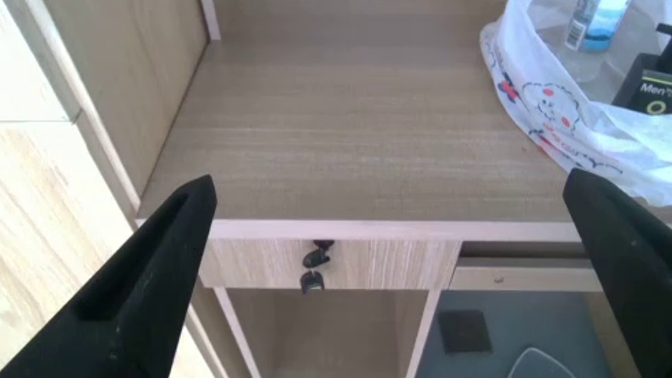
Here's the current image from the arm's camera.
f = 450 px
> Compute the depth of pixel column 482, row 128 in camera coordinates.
51.6cm.
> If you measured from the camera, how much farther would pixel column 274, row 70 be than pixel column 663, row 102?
15.5cm.
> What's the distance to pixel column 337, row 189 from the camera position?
45.2cm.
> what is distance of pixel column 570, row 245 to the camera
49.8cm.
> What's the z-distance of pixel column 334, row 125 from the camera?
51.8cm.
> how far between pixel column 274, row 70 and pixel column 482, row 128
27.1cm.
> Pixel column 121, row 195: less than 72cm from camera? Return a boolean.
True
